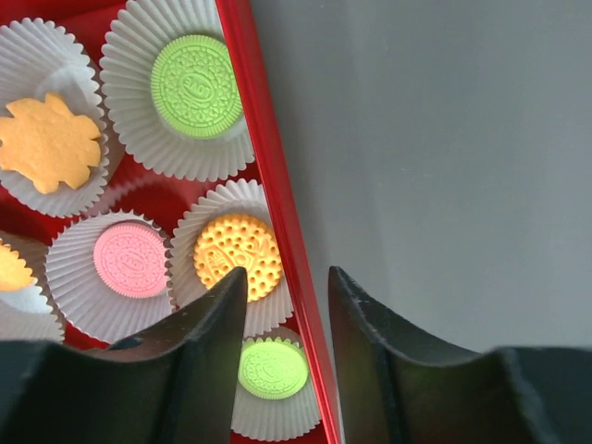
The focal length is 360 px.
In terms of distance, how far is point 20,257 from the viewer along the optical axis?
183 mm

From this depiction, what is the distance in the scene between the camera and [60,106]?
0.161m

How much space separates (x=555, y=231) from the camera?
0.631ft

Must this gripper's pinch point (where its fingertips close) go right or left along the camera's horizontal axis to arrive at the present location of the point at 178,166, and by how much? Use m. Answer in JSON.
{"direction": "left", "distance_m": 0.049}

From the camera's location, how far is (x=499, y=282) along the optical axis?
0.667ft

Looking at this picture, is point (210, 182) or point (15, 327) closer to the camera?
point (210, 182)

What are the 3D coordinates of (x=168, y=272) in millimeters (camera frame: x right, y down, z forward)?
(-61, 23, 174)

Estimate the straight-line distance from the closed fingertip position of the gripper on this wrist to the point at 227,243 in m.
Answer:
0.051

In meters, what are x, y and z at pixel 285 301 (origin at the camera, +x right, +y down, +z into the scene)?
(-0.006, 0.039, 0.188)

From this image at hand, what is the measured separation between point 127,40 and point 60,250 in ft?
0.350

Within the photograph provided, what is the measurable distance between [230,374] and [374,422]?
0.054m

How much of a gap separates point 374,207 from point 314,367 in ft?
0.282

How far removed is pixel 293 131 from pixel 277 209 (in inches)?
2.45

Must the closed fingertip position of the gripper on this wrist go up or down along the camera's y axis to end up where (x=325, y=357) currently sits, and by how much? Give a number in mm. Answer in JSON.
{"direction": "down", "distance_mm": 40}

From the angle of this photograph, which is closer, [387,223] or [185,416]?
[185,416]

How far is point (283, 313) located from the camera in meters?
0.183

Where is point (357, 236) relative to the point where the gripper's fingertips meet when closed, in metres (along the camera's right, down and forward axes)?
(0.037, -0.014, 0.048)

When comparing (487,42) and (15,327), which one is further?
(15,327)

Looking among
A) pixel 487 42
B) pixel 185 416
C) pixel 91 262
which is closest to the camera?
pixel 185 416

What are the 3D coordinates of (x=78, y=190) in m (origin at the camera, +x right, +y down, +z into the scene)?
(-0.108, -0.017, 0.178)

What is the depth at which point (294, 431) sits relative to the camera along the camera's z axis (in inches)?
8.37

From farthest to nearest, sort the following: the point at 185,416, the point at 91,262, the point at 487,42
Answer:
the point at 91,262 > the point at 487,42 > the point at 185,416

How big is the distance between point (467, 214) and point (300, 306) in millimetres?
107

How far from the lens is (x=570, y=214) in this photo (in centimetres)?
18.9

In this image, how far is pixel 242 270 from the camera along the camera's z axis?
0.453 feet

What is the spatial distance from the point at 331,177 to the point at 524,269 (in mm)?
120

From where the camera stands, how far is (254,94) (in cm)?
12.2
